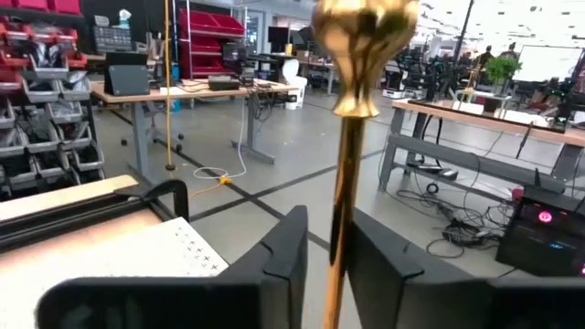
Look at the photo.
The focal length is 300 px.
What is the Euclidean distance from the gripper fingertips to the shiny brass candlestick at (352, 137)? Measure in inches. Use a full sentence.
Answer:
The shiny brass candlestick at (352, 137) lies roughly 1.6 inches from the fingertips.
